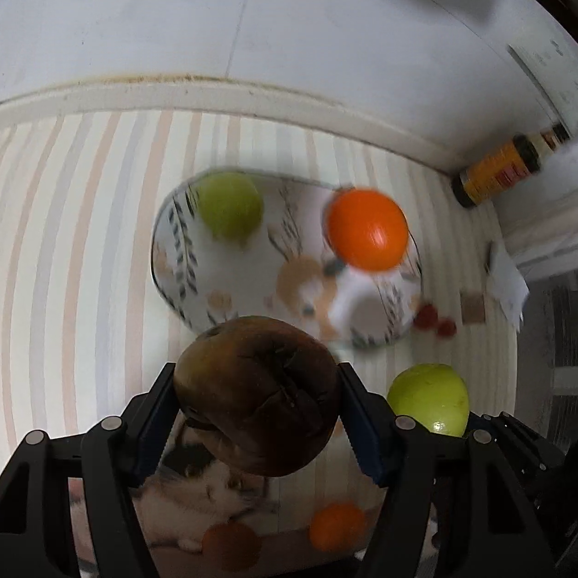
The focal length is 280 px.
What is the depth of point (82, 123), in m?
0.243
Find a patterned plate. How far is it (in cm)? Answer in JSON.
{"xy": [199, 284], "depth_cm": 23.6}
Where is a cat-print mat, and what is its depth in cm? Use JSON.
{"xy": [208, 491], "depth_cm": 21.2}
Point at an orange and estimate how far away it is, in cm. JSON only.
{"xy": [367, 229], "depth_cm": 21.7}
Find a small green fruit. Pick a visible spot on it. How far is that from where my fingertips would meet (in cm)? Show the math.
Where the fingertips would meet: pixel (255, 366), depth ≈ 13.1 cm
Small green fruit: pixel (229, 208), depth ≈ 20.7 cm
Forward = object depth − fingertip depth = 20.7 − 13.1 = 7.6 cm
Right of the fingertips ≈ -2.0 cm
Down from the fingertips ≈ -9.8 cm
Distance = √(forward² + right² + down²) = √(7.6² + (-2.0)² + (-9.8)²) = 12.6 cm
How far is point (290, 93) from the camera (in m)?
0.263
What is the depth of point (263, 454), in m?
0.083
